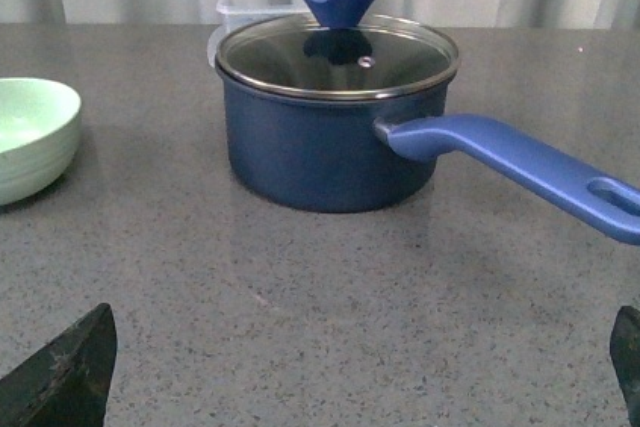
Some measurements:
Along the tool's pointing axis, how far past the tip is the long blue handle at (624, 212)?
12.5 centimeters

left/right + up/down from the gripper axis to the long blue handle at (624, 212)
11.9 centimeters right / 5.8 centimeters down

